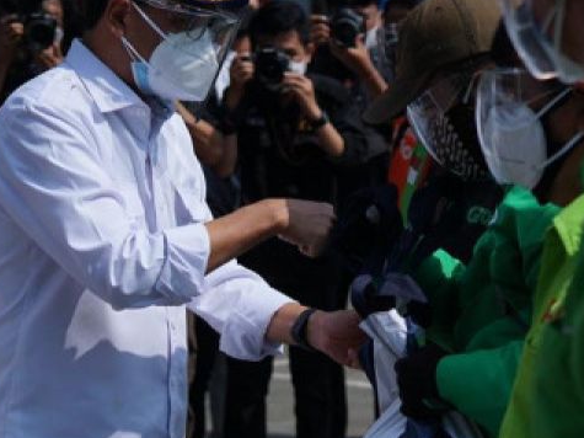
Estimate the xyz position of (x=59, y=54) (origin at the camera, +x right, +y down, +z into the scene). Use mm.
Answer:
(-908, -642, 7975)

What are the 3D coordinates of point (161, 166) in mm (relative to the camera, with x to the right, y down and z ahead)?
(-254, -102, 3969)

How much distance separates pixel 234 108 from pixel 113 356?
4.52 meters

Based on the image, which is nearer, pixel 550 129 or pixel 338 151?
pixel 550 129

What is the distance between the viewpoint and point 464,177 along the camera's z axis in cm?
416

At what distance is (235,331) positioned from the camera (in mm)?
4162

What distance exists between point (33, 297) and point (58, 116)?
0.33 m

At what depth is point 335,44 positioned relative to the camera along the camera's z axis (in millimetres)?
8407

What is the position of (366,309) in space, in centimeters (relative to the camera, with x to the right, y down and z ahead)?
(15, 18, 393)

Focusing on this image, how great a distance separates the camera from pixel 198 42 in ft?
13.0

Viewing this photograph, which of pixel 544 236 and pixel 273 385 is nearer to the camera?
pixel 544 236

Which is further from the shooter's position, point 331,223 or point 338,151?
point 338,151

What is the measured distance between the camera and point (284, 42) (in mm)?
8452

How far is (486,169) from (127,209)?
2.56 feet

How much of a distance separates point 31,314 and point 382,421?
818 mm

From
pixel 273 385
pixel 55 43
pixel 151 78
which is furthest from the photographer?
pixel 273 385

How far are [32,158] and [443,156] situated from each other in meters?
0.90

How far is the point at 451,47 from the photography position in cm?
401

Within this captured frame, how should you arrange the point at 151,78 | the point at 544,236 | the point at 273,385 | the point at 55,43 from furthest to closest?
1. the point at 273,385
2. the point at 55,43
3. the point at 151,78
4. the point at 544,236

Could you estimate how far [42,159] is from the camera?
3672 mm

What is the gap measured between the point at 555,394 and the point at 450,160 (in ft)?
6.23

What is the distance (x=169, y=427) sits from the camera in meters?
3.81

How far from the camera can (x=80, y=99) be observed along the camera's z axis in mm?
3787
